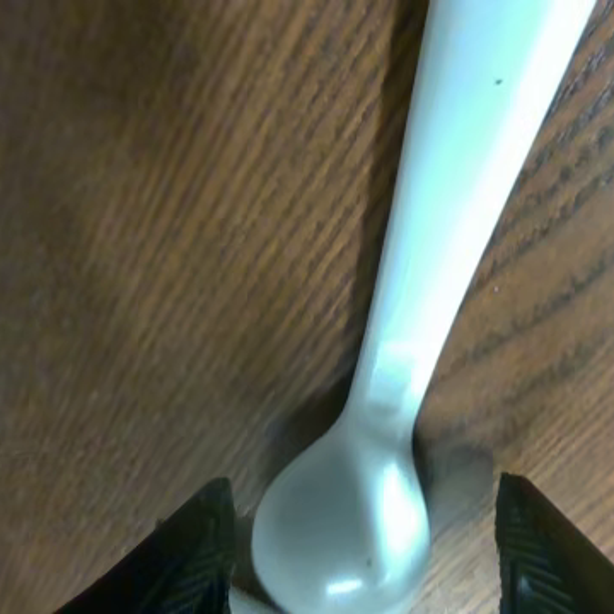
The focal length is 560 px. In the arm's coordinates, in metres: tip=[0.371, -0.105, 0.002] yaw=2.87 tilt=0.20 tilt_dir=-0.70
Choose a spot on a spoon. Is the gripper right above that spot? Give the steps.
Spoon: pixel (340, 543)
Going straight down, the gripper lands at: (356, 488)
Offset right in the image ≈ -0.003 m
Offset up in the image ≈ -0.012 m
Image right, in the arm's axes = (cos(yaw), sin(yaw)) = (cos(2.87), sin(2.87)) = (-0.963, 0.268)
Image up, in the arm's axes = (-sin(yaw), cos(yaw)) = (-0.268, -0.963)
Move = offset right × image right + offset up × image up = -0.003 × (-0.963, 0.268) + (-0.012) × (-0.268, -0.963) = (0.006, 0.011) m
Goal = tip + move = (0.371, -0.105) + (0.006, 0.011) = (0.377, -0.094) m
Length of the move = √(0.006² + 0.011²) = 0.013 m
Lined up (within 0.02 m)? 0.013 < 0.02, so yes
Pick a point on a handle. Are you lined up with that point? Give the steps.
Handle: pixel (498, 45)
Going straight down, the gripper lands at: (356, 488)
Offset right in the image ≈ 0.018 m
Offset up in the image ≈ 0.073 m
Image right, in the arm's axes = (cos(yaw), sin(yaw)) = (cos(2.87), sin(2.87)) = (-0.963, 0.268)
Image up, in the arm's axes = (-sin(yaw), cos(yaw)) = (-0.268, -0.963)
Move = offset right × image right + offset up × image up = 0.018 × (-0.963, 0.268) + 0.073 × (-0.268, -0.963) = (-0.037, -0.065) m
Goal = tip + move = (0.371, -0.105) + (-0.037, -0.065) = (0.334, -0.170) m
Length of the move = √((-0.037)² + (-0.065)²) = 0.075 m
Lined up (within 0.02 m)? 0.075 ≥ 0.02, so no
